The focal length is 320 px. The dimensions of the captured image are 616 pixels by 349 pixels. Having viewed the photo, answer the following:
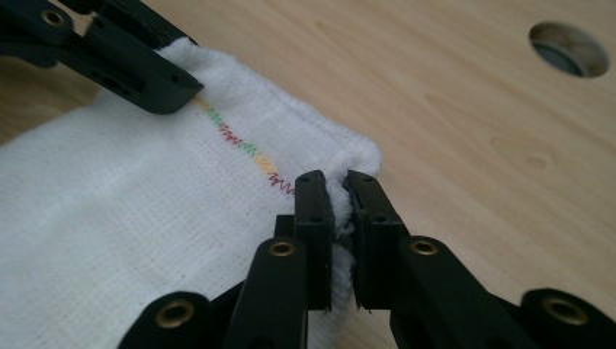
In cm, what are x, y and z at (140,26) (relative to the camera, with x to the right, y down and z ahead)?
(-6.3, -5.5, 11.8)

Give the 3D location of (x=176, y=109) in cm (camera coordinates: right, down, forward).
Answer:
(-4.7, -2.3, 11.2)

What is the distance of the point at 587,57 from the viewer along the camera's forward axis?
0.207m

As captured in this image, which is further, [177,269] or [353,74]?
[353,74]

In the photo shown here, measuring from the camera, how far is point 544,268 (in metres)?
0.129

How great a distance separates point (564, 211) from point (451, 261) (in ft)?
0.385

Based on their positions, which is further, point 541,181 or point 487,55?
point 487,55

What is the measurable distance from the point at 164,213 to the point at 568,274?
0.157 meters

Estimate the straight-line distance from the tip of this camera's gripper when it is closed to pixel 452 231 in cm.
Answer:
5.8

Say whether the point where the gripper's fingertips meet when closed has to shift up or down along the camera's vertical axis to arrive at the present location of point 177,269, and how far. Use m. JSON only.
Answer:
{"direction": "down", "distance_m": 0.022}

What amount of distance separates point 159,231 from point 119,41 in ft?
0.210

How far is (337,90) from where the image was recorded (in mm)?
162

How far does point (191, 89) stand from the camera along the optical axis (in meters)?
0.103

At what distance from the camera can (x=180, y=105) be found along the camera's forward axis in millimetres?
111

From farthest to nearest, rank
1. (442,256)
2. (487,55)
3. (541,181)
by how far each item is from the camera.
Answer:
(487,55)
(541,181)
(442,256)

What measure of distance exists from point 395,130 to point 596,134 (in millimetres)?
110

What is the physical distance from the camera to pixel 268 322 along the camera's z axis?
4.9cm

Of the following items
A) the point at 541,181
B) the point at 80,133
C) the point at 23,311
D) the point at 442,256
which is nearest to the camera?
the point at 442,256

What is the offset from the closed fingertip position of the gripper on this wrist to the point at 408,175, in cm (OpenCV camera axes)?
(3.7, -0.6, 3.0)

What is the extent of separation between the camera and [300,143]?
4.33 inches

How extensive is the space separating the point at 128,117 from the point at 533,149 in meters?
0.185

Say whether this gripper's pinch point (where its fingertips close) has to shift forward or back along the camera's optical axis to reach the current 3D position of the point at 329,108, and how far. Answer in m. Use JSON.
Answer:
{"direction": "forward", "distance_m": 0.043}

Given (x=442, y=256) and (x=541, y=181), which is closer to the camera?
(x=442, y=256)

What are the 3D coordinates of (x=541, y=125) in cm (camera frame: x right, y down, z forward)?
(12.3, -2.5, 16.5)

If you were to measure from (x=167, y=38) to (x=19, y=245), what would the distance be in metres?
0.081

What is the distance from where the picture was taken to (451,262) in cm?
6.3

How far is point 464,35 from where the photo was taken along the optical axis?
0.192 meters
